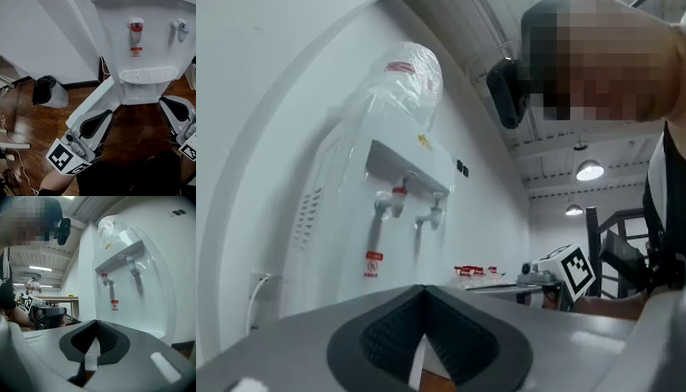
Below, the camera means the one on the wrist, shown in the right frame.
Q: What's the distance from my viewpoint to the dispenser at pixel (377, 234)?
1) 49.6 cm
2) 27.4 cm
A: 2
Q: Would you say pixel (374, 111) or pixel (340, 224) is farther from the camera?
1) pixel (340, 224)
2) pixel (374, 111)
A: 2
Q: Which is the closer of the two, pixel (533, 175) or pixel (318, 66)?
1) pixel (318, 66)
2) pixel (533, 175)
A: 1
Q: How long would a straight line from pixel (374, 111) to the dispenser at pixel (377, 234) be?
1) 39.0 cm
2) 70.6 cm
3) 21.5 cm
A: 3
